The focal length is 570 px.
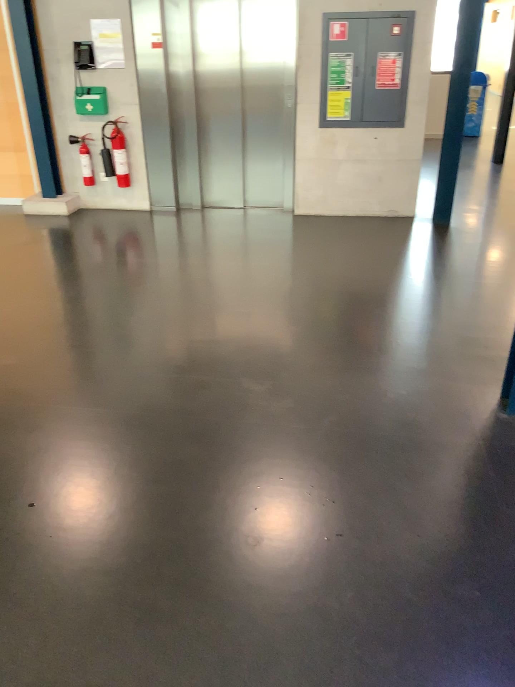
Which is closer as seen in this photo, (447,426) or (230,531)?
(230,531)

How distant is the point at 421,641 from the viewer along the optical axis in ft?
5.43

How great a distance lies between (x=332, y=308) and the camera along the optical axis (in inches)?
148

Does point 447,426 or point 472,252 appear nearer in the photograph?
point 447,426

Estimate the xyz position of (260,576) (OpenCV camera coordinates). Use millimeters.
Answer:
(12, 786, 1865)

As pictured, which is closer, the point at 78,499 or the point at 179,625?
the point at 179,625

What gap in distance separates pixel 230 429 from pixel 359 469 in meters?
0.61

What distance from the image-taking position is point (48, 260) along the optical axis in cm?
473

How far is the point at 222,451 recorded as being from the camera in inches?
97.0

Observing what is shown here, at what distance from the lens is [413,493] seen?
86.5 inches

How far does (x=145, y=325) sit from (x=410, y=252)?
2375 mm

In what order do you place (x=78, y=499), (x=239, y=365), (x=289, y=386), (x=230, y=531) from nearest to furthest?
(x=230, y=531)
(x=78, y=499)
(x=289, y=386)
(x=239, y=365)

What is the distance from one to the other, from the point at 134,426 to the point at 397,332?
1681 mm

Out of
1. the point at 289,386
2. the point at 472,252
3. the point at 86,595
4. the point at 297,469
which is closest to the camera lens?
the point at 86,595

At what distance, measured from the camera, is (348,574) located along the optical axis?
73.8 inches

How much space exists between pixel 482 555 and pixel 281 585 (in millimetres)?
693

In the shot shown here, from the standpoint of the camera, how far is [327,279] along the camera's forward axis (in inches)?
167

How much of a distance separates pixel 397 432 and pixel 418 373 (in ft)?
1.84

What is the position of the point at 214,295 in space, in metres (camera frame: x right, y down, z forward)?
(-0.29, -0.29, 4.00)

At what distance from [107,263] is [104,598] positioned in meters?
3.26

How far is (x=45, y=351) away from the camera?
3.29 metres

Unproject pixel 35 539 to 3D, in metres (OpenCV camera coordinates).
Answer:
(-0.78, 0.72, 2.01)

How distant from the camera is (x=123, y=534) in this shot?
6.68 ft
